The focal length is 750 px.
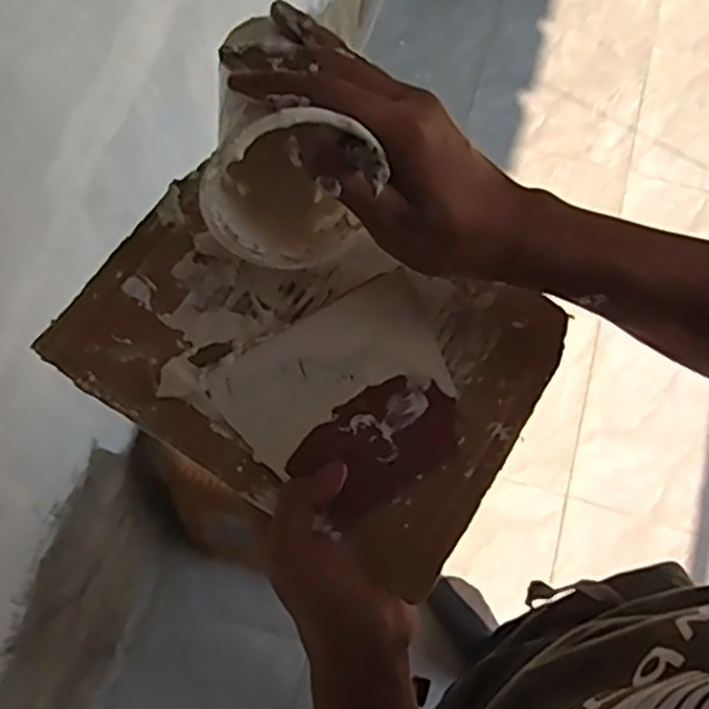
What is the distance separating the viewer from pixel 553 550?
55.92 inches

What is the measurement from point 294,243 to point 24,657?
0.79 m

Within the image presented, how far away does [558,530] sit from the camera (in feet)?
4.69

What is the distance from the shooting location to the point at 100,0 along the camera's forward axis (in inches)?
27.64

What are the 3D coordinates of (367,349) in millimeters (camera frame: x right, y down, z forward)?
(7, -3, 405)

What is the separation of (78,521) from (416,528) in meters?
0.73

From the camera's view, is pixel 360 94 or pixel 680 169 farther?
pixel 680 169

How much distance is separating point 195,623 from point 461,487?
3.455ft

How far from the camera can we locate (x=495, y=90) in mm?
1780

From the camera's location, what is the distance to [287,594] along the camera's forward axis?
1.182ft

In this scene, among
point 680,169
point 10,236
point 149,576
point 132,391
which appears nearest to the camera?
point 132,391

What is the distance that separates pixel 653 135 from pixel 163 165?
4.166 ft

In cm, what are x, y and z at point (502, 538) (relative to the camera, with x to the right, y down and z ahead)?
(28.0, 34.7, 141.7)

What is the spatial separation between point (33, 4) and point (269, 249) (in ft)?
1.27

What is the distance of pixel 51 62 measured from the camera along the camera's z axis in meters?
0.65

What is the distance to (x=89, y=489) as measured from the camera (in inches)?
39.22

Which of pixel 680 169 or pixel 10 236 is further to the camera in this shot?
pixel 680 169

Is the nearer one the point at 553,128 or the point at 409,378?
the point at 409,378

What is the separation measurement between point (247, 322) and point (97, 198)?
464mm

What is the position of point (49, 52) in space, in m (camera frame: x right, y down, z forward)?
(-0.261, -0.258, 0.642)

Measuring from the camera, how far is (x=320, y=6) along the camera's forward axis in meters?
1.36

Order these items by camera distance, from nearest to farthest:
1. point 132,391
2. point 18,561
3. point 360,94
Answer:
point 360,94
point 132,391
point 18,561

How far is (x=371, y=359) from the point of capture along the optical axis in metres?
0.40
